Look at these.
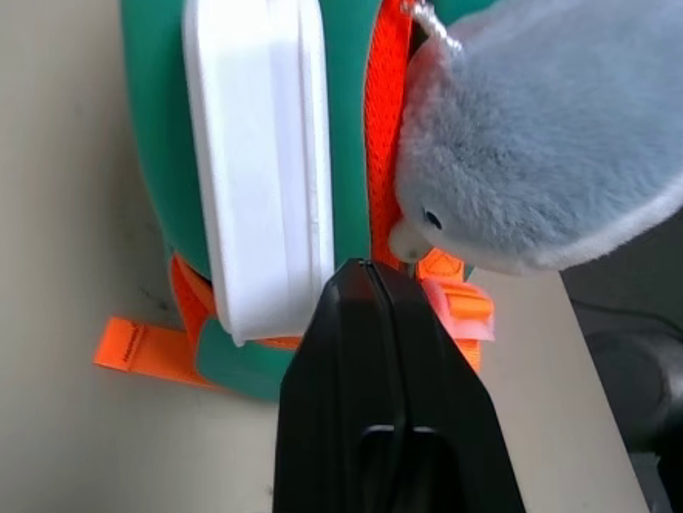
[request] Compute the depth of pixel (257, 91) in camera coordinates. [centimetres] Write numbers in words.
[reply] Twelve centimetres
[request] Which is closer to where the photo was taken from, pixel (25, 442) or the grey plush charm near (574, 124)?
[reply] The grey plush charm near (574, 124)
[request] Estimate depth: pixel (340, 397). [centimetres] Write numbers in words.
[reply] Nine centimetres
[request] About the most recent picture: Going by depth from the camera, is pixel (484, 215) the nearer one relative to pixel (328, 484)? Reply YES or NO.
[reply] NO
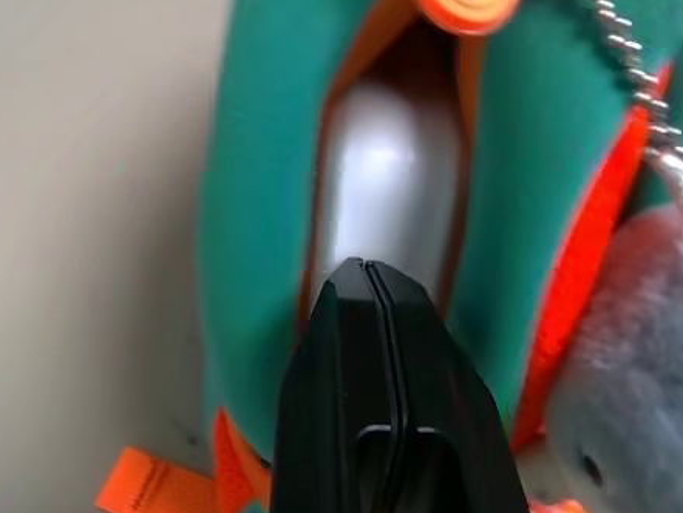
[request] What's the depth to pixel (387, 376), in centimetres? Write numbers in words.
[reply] Nine centimetres
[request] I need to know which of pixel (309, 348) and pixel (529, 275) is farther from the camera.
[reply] Pixel (529, 275)
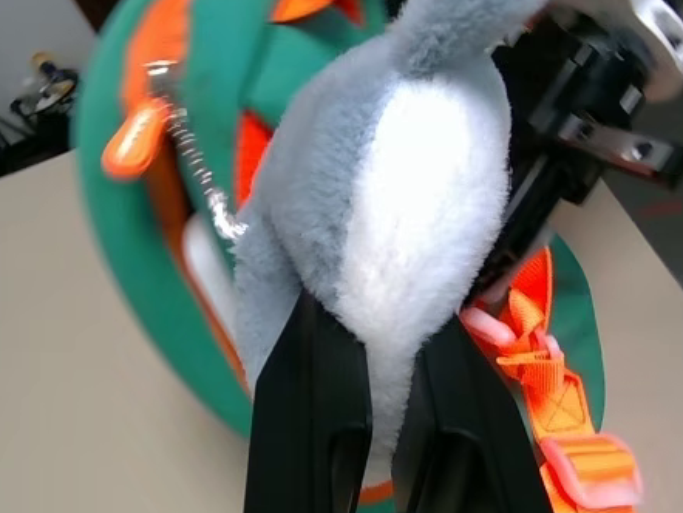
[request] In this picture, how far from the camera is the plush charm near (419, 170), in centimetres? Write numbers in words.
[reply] Ten centimetres
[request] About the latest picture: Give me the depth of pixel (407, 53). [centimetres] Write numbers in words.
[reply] Ten centimetres
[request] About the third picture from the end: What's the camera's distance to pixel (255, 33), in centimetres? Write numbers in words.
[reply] Twelve centimetres
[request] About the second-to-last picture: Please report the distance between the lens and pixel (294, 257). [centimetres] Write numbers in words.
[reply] Thirteen centimetres
